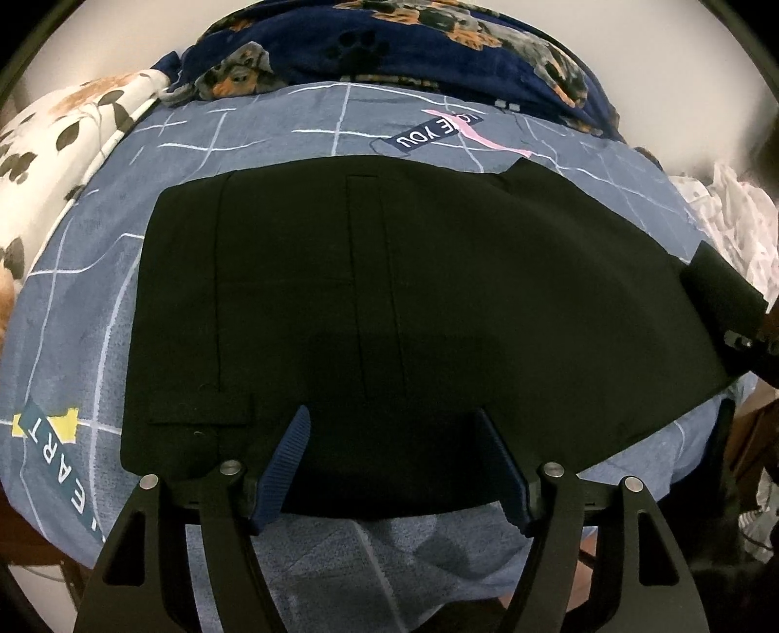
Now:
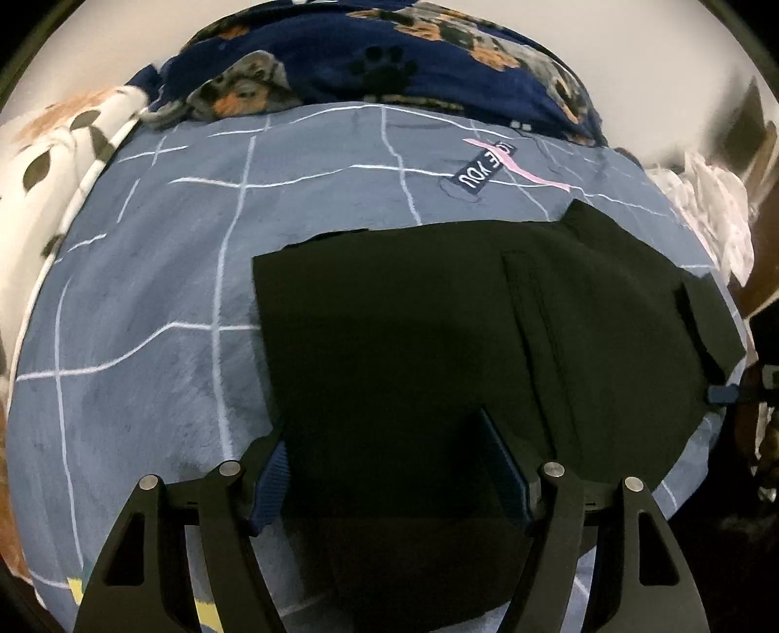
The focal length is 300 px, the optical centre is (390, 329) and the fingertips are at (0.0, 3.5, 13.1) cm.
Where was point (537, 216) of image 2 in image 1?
[467, 169]
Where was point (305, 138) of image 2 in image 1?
[269, 111]
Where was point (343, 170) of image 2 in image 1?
[285, 134]
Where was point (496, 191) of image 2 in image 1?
[433, 150]
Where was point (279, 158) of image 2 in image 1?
[243, 128]
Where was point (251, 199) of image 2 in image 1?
[211, 159]
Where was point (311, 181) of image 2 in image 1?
[257, 144]
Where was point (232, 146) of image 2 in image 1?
[212, 119]
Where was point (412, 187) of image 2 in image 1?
[342, 146]
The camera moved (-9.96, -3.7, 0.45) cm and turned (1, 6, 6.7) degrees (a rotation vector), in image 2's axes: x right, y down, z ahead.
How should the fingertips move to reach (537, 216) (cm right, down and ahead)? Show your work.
In image 1: (467, 169)
Lens distortion: too large to triangulate
Depth ≈ 22.9 cm
Right of the camera ≈ 13.0 cm
Down from the camera ≈ -9.9 cm
From the fingertips = (right, down, depth) − fingertips = (13.0, -9.9, 22.9) − (0.0, 3.5, 13.1) = (13.0, -13.4, 9.8) cm
Between the fingers? no
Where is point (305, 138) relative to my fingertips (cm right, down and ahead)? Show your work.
In image 1: (269, 111)
Lens distortion: too large to triangulate
Depth ≈ 21.7 cm
Right of the camera ≈ -7.5 cm
Down from the camera ≈ -16.8 cm
From the fingertips = (right, down, depth) − fingertips = (-7.5, -16.8, 21.7) − (0.0, 3.5, 13.1) = (-7.5, -20.3, 8.6) cm
Between the fingers? no
